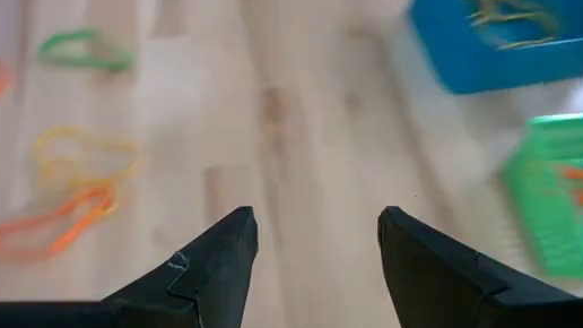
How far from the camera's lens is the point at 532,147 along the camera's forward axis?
25.0cm

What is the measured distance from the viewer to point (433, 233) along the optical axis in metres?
0.087

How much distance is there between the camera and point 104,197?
25.3cm

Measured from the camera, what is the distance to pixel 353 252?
0.839 feet

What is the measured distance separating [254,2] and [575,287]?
0.345 m

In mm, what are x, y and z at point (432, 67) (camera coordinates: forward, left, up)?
(331, -127, 87)

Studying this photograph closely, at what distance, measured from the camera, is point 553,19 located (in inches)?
14.45

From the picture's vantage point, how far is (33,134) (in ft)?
0.871

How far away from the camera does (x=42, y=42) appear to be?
0.299 m

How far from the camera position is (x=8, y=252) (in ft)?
0.761

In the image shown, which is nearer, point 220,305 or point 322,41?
point 220,305

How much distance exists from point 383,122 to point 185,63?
0.171 meters

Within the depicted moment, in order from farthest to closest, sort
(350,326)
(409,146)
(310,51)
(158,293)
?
(310,51) → (409,146) → (350,326) → (158,293)

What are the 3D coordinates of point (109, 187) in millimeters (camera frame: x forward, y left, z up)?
(256, 128, -16)

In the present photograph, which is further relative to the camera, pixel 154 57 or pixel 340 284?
pixel 154 57

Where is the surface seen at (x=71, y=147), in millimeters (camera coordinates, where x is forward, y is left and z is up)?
(265, 160, 12)

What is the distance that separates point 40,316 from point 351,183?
0.829 ft

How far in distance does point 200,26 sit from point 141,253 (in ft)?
0.654

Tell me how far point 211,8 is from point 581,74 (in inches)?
13.44

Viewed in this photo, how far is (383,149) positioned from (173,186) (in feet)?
0.532

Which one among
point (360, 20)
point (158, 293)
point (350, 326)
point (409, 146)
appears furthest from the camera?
point (360, 20)

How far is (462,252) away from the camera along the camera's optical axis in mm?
76

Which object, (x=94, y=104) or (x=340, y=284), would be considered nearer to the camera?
(x=340, y=284)
